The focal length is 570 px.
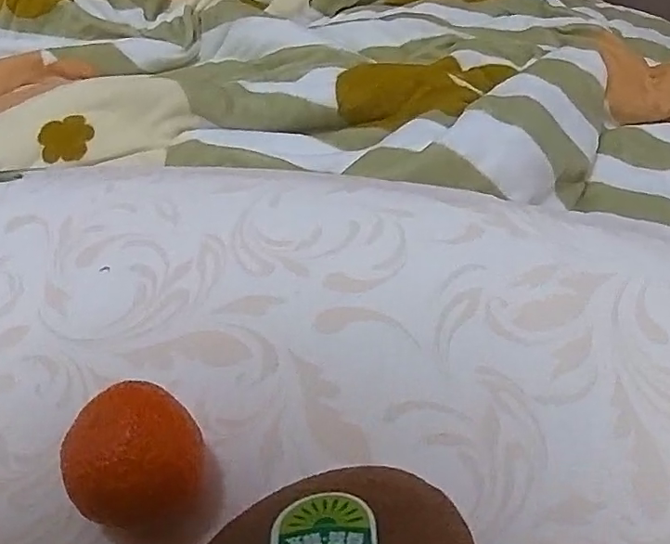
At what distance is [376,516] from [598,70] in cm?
67.6

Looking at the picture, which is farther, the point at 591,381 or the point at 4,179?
the point at 4,179

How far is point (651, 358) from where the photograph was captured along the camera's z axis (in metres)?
0.16

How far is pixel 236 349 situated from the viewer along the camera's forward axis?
0.544ft

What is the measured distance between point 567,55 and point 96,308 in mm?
634

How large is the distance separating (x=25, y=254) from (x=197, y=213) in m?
0.07

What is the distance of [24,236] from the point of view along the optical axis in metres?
0.22

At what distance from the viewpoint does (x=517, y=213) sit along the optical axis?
0.21 metres

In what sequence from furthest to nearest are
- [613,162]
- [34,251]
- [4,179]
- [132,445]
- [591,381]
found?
[613,162]
[4,179]
[34,251]
[591,381]
[132,445]

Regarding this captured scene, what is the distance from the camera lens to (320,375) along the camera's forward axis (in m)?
0.16

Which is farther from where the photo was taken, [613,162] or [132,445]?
[613,162]

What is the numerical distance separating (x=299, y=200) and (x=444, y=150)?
0.24 m

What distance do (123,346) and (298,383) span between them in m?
0.06

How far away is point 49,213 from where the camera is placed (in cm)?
22.4

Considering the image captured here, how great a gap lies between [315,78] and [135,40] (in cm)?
32.4

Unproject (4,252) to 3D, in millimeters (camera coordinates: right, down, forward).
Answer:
(-136, -16, 210)

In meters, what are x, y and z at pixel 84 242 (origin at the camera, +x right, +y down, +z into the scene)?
(-0.096, -0.016, 0.207)

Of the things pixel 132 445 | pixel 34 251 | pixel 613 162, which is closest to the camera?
pixel 132 445

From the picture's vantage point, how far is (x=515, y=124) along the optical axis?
0.47 meters

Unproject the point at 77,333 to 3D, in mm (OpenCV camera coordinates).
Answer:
(-85, 17, 175)

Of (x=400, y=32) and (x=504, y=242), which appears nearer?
(x=504, y=242)

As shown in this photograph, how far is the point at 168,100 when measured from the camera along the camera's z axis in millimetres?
604

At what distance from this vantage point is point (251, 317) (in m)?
0.17
